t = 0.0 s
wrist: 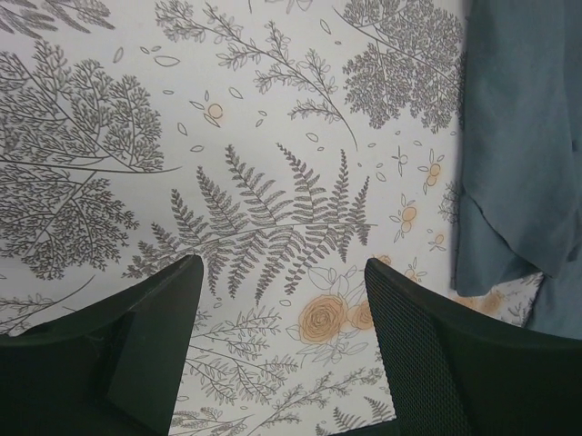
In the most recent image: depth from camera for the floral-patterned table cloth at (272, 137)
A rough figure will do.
20 centimetres

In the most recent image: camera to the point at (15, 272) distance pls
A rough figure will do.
17 centimetres

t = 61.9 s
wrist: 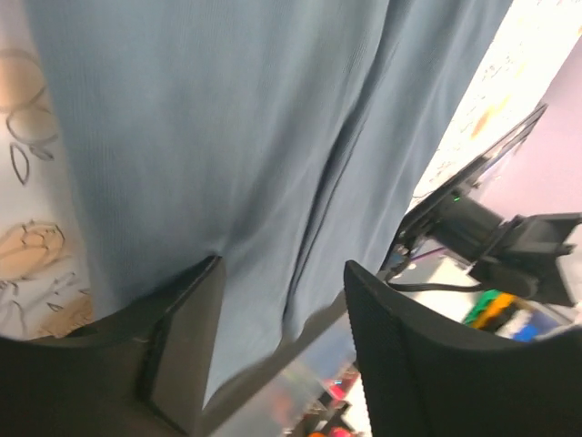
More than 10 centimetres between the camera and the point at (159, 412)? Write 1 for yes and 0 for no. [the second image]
0

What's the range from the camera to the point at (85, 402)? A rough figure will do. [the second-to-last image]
7 centimetres

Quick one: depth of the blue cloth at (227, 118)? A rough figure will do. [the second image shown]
11 centimetres

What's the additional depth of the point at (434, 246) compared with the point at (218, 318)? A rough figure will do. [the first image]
6 centimetres

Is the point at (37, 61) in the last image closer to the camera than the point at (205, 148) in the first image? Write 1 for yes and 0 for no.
1

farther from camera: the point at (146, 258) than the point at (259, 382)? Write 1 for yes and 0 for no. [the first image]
0

